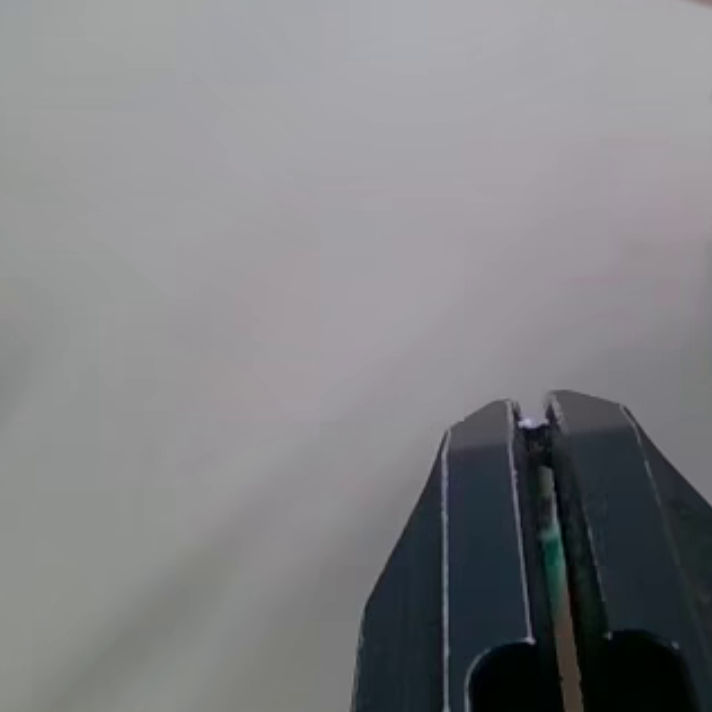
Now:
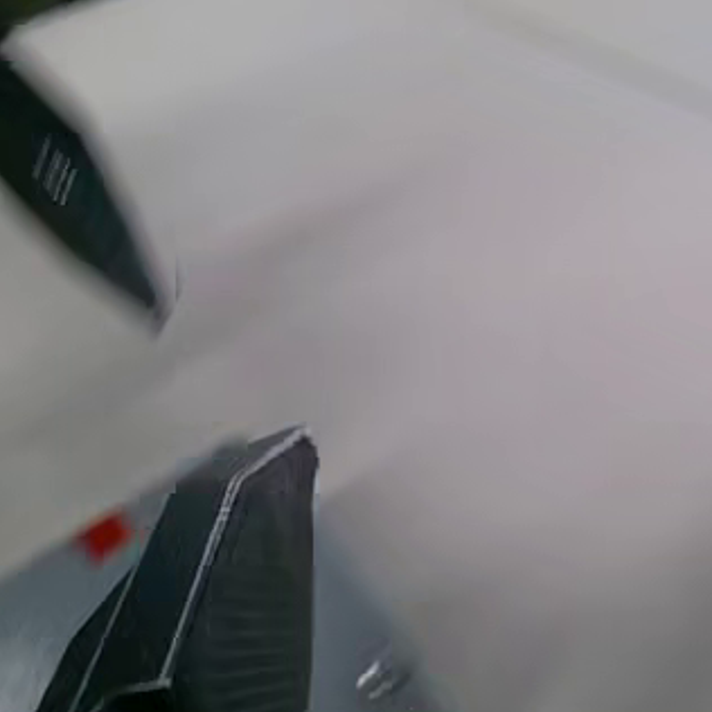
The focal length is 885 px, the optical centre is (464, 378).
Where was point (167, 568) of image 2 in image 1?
on the gripper
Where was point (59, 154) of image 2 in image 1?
out of view
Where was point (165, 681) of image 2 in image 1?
on the gripper
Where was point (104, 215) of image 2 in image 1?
out of view
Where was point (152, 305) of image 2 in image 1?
out of view
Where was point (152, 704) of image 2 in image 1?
on the gripper
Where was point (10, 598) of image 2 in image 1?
out of view
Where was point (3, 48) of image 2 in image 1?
out of view
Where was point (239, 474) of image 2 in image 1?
on the gripper
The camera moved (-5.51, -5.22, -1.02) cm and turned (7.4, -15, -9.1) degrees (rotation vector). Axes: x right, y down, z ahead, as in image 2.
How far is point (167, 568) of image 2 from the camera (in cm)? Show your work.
Match in image 1: it moves with the camera, so can't triangulate
Estimated depth ≈ 7.0 cm
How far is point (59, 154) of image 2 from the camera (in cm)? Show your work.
Match in image 1: out of view, so can't triangulate
Estimated depth ≈ 16.3 cm
